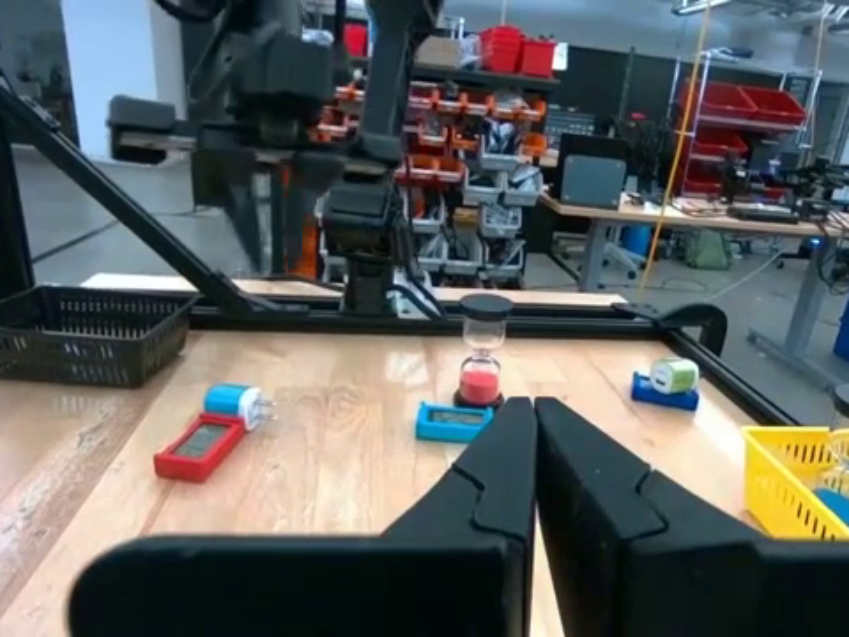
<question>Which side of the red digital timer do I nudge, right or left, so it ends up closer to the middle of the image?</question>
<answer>Left</answer>
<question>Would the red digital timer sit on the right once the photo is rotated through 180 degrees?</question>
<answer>Yes</answer>
